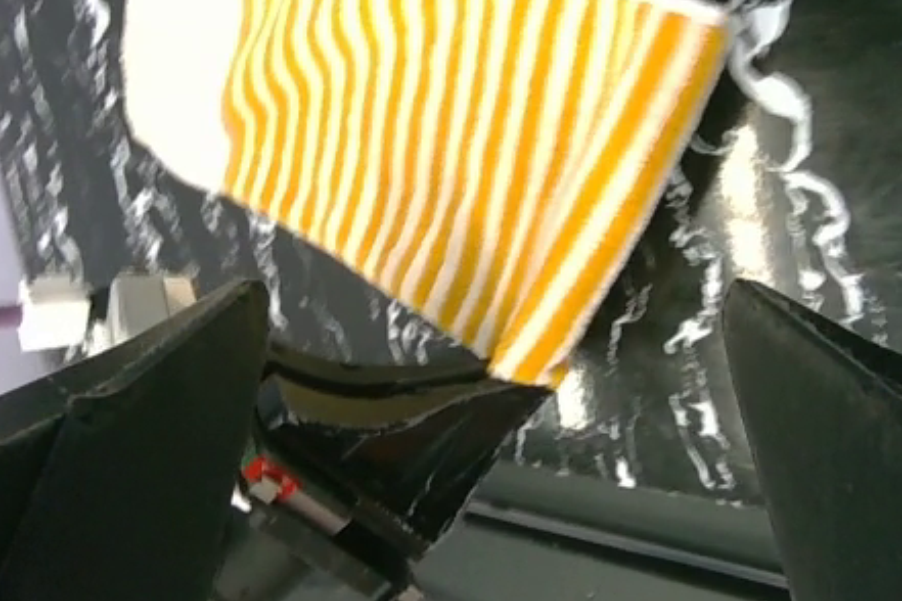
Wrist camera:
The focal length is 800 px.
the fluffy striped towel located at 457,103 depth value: 35.9 centimetres
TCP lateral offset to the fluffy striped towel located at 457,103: left 1.8 centimetres
